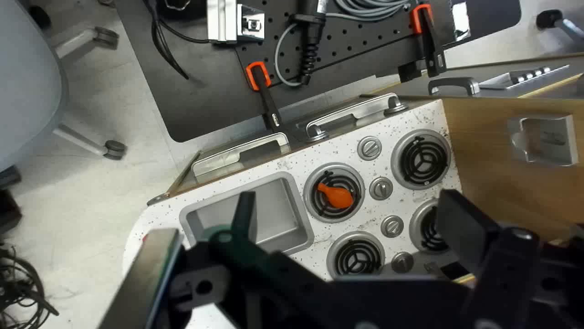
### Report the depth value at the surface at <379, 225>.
72.3 centimetres.

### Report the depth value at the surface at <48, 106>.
70.7 centimetres.

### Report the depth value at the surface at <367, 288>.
9.3 centimetres.

